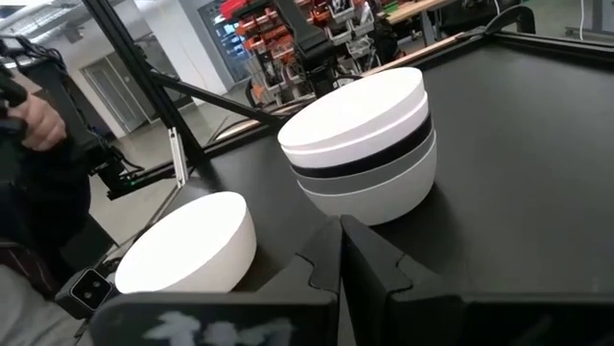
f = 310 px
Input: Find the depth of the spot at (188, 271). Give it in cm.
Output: Roughly 28.3 cm
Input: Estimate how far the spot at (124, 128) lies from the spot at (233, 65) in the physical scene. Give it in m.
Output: Roughly 1.994 m
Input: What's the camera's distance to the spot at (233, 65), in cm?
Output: Roughly 497.8 cm
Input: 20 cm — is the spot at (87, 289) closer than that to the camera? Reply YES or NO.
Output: NO
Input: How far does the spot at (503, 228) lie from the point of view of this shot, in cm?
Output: Roughly 25.9 cm
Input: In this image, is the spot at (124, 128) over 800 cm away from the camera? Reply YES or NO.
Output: NO
